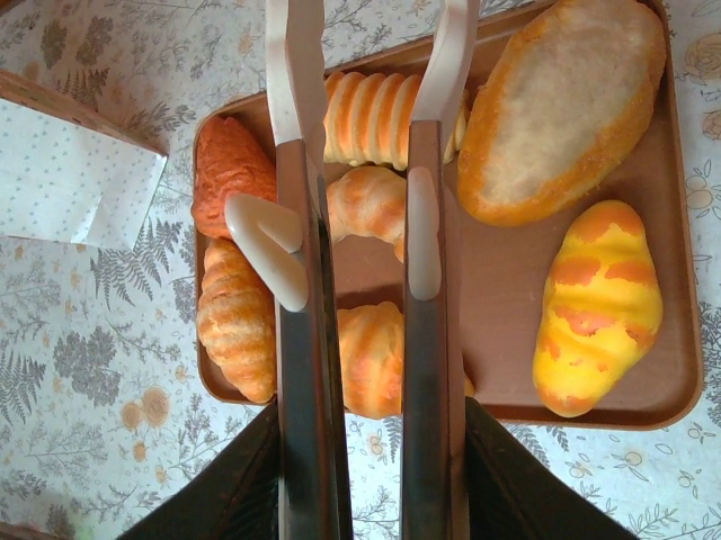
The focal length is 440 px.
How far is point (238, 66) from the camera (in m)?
0.416
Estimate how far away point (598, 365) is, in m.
0.238
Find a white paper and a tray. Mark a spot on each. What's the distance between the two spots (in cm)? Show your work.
White paper: at (79, 186), depth ≈ 39.2 cm
Tray: at (507, 261), depth ≈ 29.3 cm
Offset across the image ≈ 35.9 cm
Depth offset = 39.2 − 29.3 = 9.9 cm
Distance = √(offset across the image² + depth offset²) = √(35.9² + 9.9²) = 37.2 cm
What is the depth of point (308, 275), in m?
0.084
